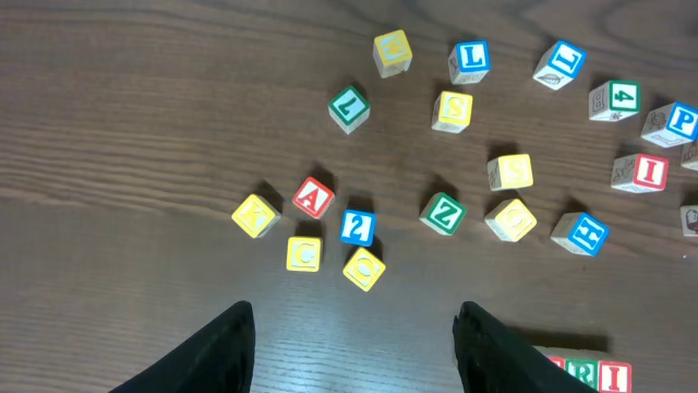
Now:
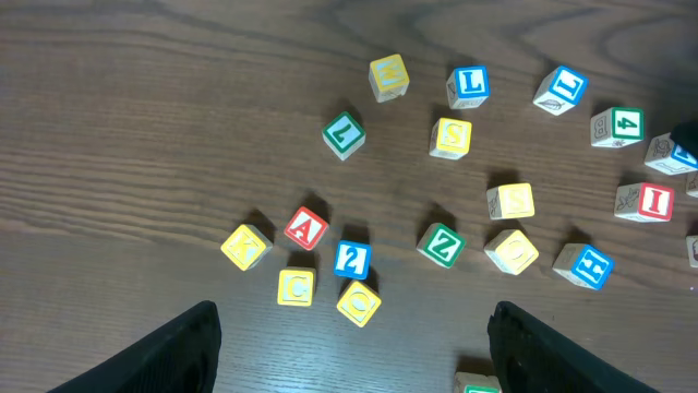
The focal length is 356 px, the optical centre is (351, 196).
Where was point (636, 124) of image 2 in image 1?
[632, 97]
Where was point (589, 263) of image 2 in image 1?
[585, 230]
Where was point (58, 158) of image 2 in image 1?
[74, 134]
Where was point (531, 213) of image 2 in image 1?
[530, 183]
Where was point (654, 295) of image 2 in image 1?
[648, 263]
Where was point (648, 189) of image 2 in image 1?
[643, 159]
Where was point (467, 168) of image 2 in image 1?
[468, 141]
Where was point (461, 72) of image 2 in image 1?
[463, 47]
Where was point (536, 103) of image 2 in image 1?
[535, 77]
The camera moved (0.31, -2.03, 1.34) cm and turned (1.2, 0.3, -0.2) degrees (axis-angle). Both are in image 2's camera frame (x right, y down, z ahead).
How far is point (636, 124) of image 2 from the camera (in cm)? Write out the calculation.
Match in image 1: (632, 97)
Lens distortion: small
Without the rotation = (632, 97) rotated by (-1.2, -0.3, 0.2) degrees = (628, 106)
Disparity in y = 106 - 124 = -18 px
Pixels from centre = 106 - 196 = -90 px
Depth = (focal length × move down - pixels from centre × move ahead) / disparity = (356 × (-2.03) - (-90) × 1.34) / (-18) = (-722.68 - (-120.6)) / (-18) = -602.08 / (-18) = 33.4 cm
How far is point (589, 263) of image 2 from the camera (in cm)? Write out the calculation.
Match in image 1: (585, 230)
Lens distortion: small
Without the rotation = (585, 230) rotated by (-1.2, -0.3, 0.2) degrees = (583, 238)
Disparity in y = 238 - 263 = -25 px
Pixels from centre = 238 - 196 = 42 px
Depth = (focal length × move down - pixels from centre × move ahead) / disparity = (356 × (-2.03) - 42 × 1.34) / (-25) = (-722.68 - 56.28) / (-25) = -778.96 / (-25) = 31.2 cm
